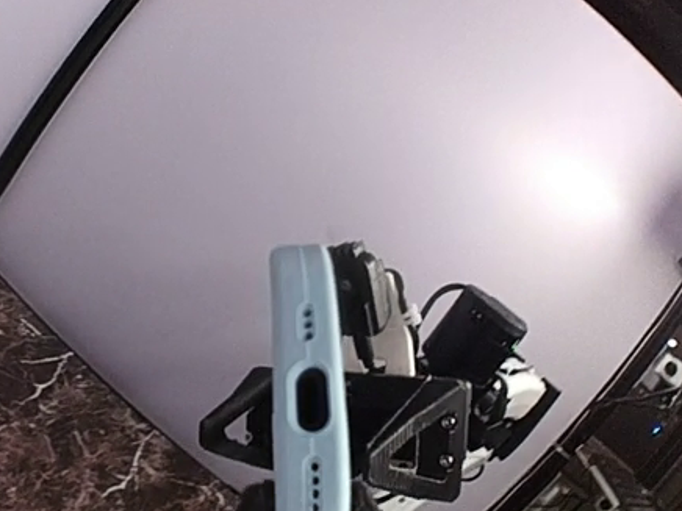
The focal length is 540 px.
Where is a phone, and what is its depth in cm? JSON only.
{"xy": [310, 391], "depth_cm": 9.2}
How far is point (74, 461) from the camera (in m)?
0.564
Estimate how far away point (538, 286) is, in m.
0.742
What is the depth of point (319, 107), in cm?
78.6
